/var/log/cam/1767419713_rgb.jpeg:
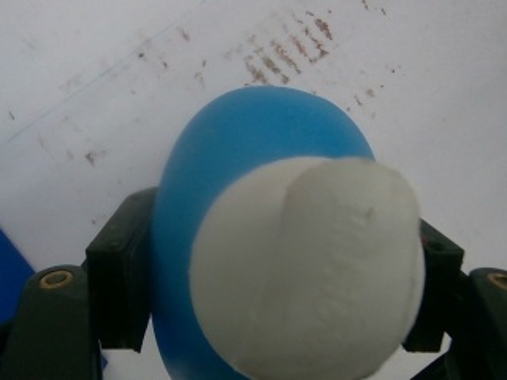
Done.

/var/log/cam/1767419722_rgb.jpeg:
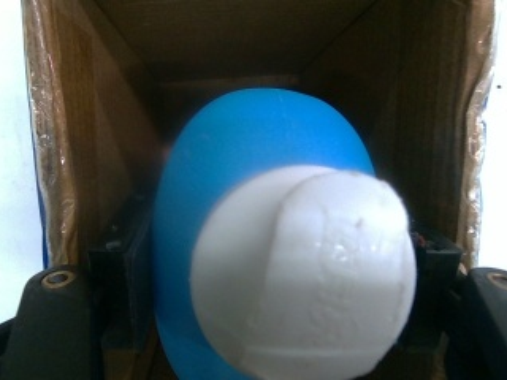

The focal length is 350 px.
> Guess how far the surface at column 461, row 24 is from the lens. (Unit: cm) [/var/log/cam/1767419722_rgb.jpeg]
Somewhere near 8.3 cm.
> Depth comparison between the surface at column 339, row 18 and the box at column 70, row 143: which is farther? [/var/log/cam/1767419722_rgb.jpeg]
I'd go with the surface at column 339, row 18.
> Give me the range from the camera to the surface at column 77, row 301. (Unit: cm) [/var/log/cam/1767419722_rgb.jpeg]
It's roughly 5.8 cm from the lens.
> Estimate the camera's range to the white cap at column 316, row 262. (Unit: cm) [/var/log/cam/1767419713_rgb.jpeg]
Roughly 5.8 cm.
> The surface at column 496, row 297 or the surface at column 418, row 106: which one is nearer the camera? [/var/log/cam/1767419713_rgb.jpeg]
Closer: the surface at column 496, row 297
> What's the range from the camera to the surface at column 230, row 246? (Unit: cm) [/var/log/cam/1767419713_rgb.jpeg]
Estimated at 6.1 cm.
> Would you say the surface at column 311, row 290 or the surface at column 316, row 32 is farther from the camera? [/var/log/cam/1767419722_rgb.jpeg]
The surface at column 316, row 32 is deeper.
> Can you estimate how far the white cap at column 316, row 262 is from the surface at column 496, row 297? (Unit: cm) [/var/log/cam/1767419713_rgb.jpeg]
My estimate is 3.7 cm.
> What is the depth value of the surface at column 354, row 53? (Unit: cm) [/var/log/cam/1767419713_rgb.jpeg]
Estimated at 24.3 cm.
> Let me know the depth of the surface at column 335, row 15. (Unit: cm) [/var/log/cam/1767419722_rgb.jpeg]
12.6 cm from the camera.
